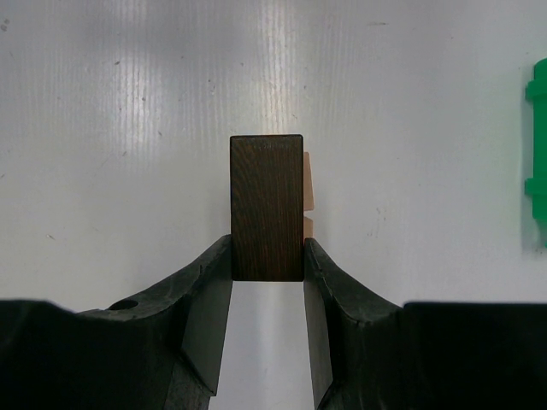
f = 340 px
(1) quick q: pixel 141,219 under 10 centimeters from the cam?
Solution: No
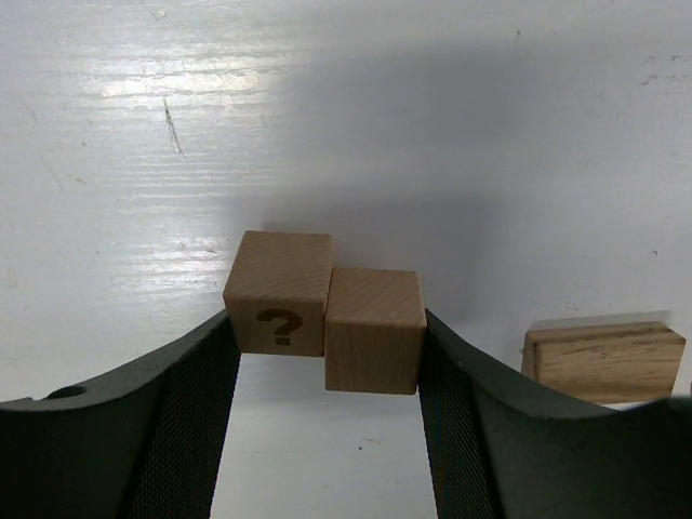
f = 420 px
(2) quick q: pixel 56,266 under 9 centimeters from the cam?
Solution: No
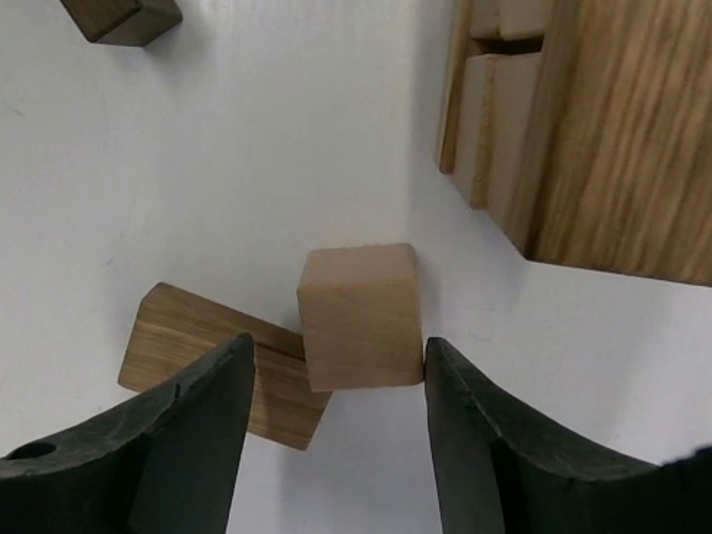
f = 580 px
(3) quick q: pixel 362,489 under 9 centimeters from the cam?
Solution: No
